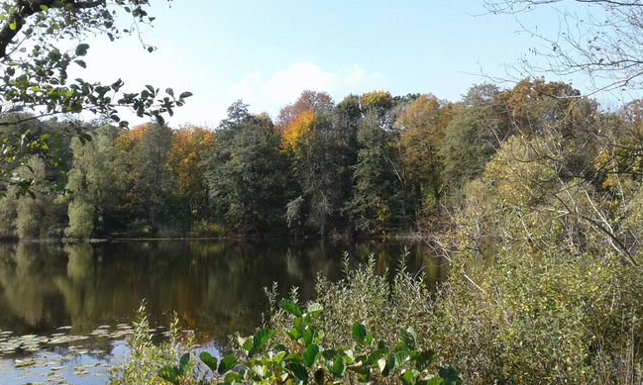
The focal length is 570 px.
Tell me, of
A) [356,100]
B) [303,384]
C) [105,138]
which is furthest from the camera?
[356,100]

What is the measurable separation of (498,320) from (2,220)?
139 feet

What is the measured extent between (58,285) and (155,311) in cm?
725

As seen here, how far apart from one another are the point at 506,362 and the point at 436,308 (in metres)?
1.65

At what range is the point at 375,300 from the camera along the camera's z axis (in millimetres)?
5025

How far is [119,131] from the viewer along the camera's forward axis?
4713cm

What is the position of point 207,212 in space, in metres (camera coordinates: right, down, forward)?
(-9.66, 1.68, 48.17)

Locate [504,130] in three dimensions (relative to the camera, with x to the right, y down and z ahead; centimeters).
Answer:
(833, -284, 2570)

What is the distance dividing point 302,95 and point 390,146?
16591 mm

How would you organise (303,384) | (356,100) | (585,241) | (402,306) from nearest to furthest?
(303,384), (402,306), (585,241), (356,100)

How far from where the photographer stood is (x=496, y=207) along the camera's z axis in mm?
11675

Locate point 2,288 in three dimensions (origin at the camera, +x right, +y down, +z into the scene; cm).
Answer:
(-1132, 341, 2020)

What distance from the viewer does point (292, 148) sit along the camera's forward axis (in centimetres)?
4558

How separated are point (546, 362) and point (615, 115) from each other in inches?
122

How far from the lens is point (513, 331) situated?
454cm

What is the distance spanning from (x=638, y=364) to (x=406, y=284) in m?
2.26

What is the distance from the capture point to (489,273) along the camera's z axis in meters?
6.58

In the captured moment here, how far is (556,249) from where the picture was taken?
635 cm

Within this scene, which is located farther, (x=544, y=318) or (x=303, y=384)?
(x=544, y=318)

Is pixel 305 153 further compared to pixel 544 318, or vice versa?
pixel 305 153

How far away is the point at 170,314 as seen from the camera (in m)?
15.4

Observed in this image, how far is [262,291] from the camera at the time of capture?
19.2 metres

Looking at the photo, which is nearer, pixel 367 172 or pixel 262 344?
pixel 262 344
